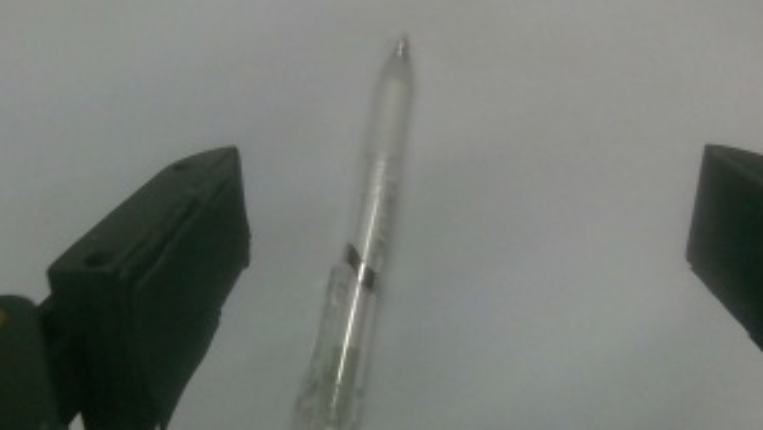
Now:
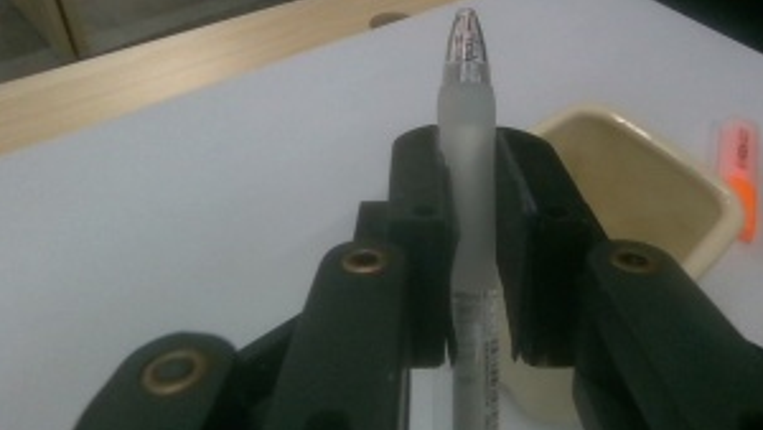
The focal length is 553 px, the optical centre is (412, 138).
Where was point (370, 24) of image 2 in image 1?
out of view
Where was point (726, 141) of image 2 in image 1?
out of view
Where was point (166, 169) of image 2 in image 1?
out of view
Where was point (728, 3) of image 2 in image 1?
out of view
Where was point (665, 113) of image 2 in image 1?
out of view
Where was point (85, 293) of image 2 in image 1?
out of view
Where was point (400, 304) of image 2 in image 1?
on the gripper
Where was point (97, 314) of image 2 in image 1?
out of view
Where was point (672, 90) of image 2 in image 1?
out of view
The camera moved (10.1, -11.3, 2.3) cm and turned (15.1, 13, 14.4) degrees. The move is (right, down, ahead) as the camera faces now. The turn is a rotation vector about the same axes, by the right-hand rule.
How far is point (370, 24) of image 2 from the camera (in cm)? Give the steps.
Match in image 1: out of view, so can't triangulate
Estimated depth ~ 50.6 cm
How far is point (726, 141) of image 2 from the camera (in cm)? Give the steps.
Match in image 1: out of view, so can't triangulate
Estimated depth ~ 39.2 cm
